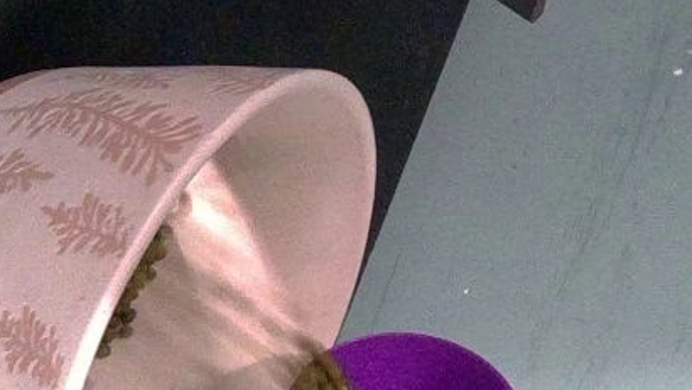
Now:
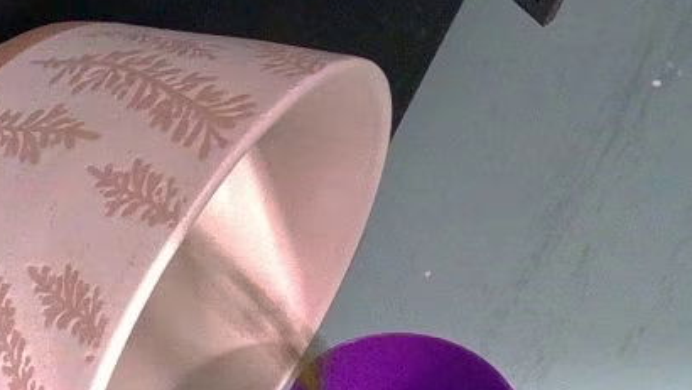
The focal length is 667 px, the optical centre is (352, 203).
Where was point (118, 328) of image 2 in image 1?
[74, 365]
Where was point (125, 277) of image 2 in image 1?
[77, 313]
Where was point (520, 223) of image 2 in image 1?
[554, 230]
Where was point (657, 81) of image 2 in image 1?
[678, 70]
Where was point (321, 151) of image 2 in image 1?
[308, 172]
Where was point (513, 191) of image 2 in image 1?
[543, 198]
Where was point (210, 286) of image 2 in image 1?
[215, 321]
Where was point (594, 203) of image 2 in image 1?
[628, 201]
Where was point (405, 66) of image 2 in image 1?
[411, 85]
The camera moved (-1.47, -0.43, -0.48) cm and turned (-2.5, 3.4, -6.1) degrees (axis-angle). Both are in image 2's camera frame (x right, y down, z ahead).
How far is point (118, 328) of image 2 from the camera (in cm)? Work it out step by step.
Same point in image 1: (74, 365)
Lens distortion: small
Corrected for the turn = (74, 365) rotated by (2.5, -3.4, 6.1) degrees = (14, 306)
Shift in x = 14 − 118 = -104 px
Pixels from centre = 14 − 352 = -338 px
Depth = (focal length × move right − pixels from centre × move ahead) / shift = (667 × (-1.47) − (-338) × (-0.48)) / (-104) = (-980.49 − 162.24) / (-104) = -1142.73 / (-104) = 11.0 cm
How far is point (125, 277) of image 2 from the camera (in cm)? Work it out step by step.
Same point in image 1: (77, 313)
Lens distortion: small
Corrected for the turn = (77, 313) rotated by (2.5, -3.4, 6.1) degrees = (22, 253)
Shift in x = 22 − 125 = -103 px
Pixels from centre = 22 − 352 = -330 px
Depth = (focal length × move right − pixels from centre × move ahead) / shift = (667 × (-1.47) − (-330) × (-0.48)) / (-103) = (-980.49 − 158.4) / (-103) = -1138.89 / (-103) = 11.1 cm
